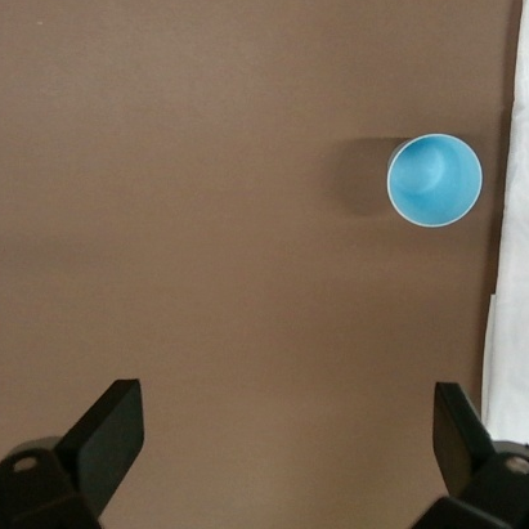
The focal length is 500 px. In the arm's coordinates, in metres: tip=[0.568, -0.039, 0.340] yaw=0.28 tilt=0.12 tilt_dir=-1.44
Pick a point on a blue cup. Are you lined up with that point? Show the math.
Blue cup: at (434, 171)
Going straight down, the gripper lands at: (315, 217)
Offset right in the picture ~ 0.116 m
Offset up in the picture ~ 0.044 m
Picture right, in the arm's axes = (cos(yaw), sin(yaw)) = (cos(0.28), sin(0.28)) = (0.961, 0.276)
Picture up, in the arm's axes = (-sin(yaw), cos(yaw)) = (-0.276, 0.961)
Move = offset right * picture right + offset up * picture up = 0.116 * (0.961, 0.276) + 0.044 * (-0.276, 0.961) = (0.099, 0.074) m
Target = tip + move = (0.568, -0.039) + (0.099, 0.074) = (0.667, 0.035) m
Distance to move = sqrt(0.099**2 + 0.074**2) = 0.124 m
Lined up (within 0.02 m)? 0.124 >= 0.02, so no
